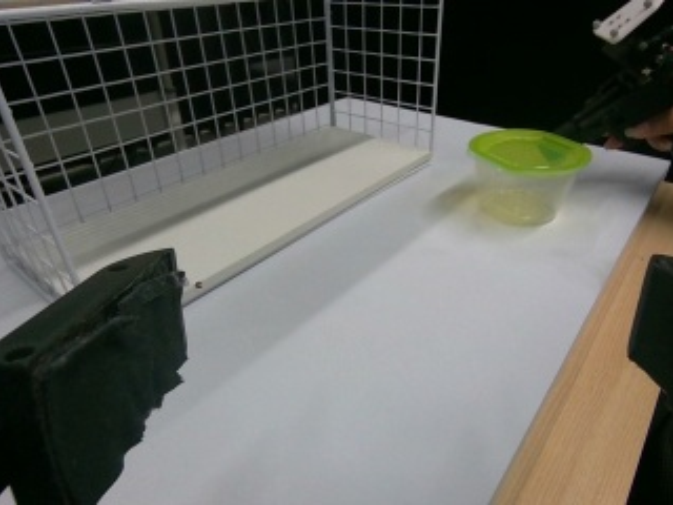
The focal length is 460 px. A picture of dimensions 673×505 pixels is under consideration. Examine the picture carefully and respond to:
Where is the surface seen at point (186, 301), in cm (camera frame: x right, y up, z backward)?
(-10.5, -3.5, -32.4)

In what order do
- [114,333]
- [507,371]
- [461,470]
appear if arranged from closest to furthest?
[114,333] < [461,470] < [507,371]

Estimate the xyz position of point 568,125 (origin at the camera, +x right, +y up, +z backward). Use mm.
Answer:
(234, 128, -443)

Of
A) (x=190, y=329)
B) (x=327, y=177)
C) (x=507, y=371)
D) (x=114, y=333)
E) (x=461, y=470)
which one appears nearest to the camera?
(x=114, y=333)

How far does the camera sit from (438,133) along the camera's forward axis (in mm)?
622

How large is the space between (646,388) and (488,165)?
0.685 feet

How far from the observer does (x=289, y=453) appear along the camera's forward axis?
0.227 m

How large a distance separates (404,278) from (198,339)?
0.153 meters

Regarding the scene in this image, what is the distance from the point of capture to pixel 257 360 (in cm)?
28.0

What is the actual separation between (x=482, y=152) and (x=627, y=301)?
0.168 meters

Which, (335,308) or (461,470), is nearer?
(461,470)

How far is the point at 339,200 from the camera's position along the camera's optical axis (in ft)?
1.413

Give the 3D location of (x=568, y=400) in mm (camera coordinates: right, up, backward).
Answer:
(130, -83, -247)

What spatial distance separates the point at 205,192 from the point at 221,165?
71 mm

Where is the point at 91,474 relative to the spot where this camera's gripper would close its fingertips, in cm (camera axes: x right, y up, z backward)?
(-5.1, -2.4, 4.7)

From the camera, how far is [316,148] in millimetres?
548

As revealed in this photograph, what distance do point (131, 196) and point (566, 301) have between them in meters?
0.400

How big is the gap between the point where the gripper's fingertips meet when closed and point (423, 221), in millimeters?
316

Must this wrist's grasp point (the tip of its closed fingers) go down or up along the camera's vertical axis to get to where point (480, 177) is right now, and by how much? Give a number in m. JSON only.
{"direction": "up", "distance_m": 0.075}

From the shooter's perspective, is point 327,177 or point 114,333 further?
point 327,177

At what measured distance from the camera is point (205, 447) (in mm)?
231

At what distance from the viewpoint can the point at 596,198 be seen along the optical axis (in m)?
0.451

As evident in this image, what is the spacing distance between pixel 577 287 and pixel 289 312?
21.4 centimetres

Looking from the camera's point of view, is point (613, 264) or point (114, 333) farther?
point (613, 264)

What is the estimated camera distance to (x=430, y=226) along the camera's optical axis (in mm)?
411

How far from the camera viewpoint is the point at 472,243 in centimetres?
38.6

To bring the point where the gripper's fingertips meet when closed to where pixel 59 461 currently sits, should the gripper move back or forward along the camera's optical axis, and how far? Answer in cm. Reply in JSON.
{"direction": "back", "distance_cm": 5.2}
